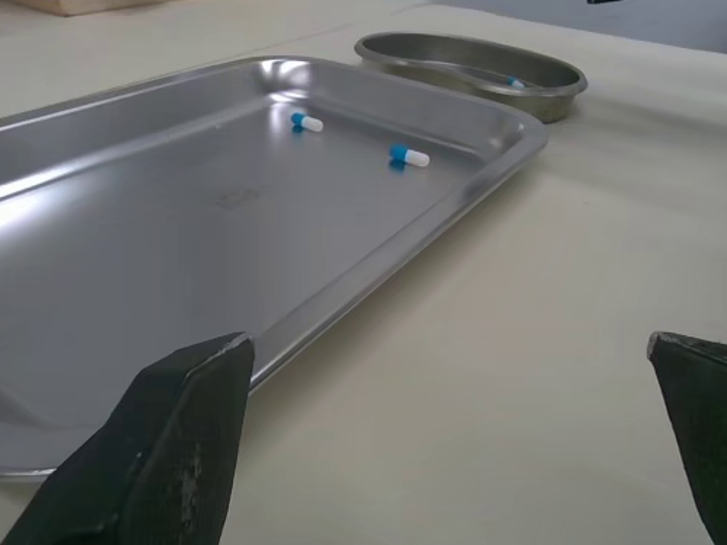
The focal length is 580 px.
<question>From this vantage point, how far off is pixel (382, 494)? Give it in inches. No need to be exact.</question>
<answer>6 inches</answer>
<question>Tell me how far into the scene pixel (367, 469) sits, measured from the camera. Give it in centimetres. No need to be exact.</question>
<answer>15 centimetres</answer>
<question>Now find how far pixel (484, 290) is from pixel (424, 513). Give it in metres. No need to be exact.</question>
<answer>0.10 metres</answer>
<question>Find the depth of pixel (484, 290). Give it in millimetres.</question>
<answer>218 millimetres</answer>
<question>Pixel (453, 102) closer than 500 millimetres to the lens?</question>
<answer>yes</answer>
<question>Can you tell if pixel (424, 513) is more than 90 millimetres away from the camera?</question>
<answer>yes</answer>
